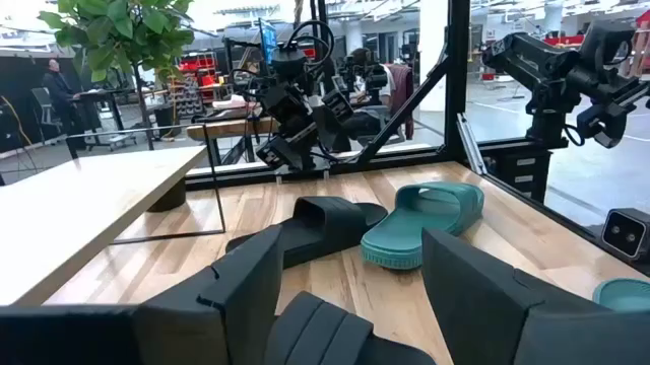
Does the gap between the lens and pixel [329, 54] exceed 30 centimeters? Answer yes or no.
Yes.
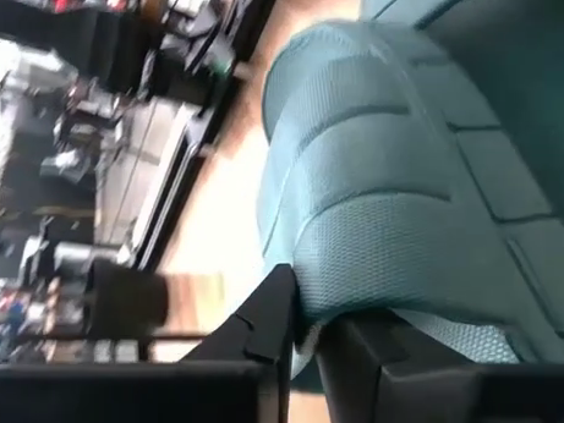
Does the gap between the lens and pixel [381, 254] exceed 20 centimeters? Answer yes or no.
No.
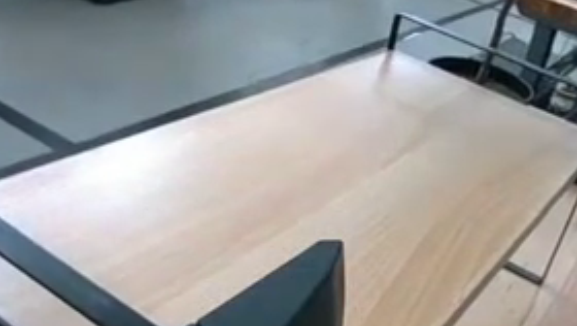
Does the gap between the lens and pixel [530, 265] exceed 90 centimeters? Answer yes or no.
No.
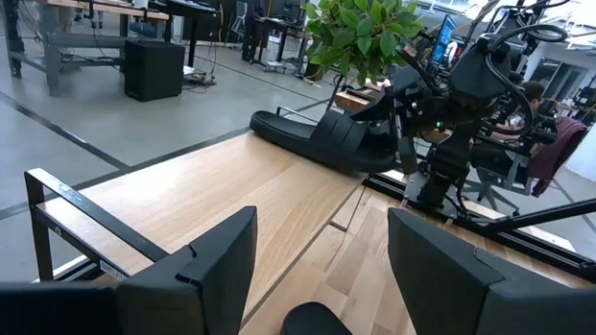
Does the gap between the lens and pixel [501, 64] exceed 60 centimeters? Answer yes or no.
No.
